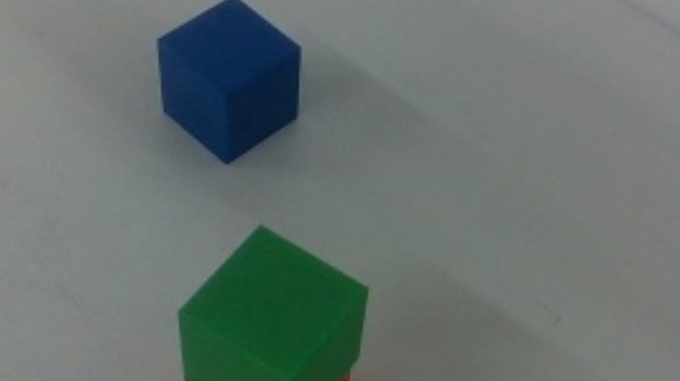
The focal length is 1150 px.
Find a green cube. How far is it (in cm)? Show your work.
Position in the image: (272, 320)
Endpoints: (202, 286), (341, 378)
Size in pixels = sqrt((341 - 202)**2 + (378 - 286)**2) = 167 px
Physical size ~ 6.4 cm
Depth = focal length * physical size / size in pixels = 1150 * 6.4 / 167 = 44.1 cm
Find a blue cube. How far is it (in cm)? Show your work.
Position in the image: (226, 57)
Endpoints: (171, 116), (288, 38)
Size in pixels = sqrt((288 - 171)**2 + (116 - 38)**2) = 141 px
Physical size ~ 7.4 cm
Depth = focal length * physical size / size in pixels = 1150 * 7.4 / 141 = 60.4 cm
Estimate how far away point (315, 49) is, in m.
0.641
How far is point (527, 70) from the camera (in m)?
0.643
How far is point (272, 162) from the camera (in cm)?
58.9
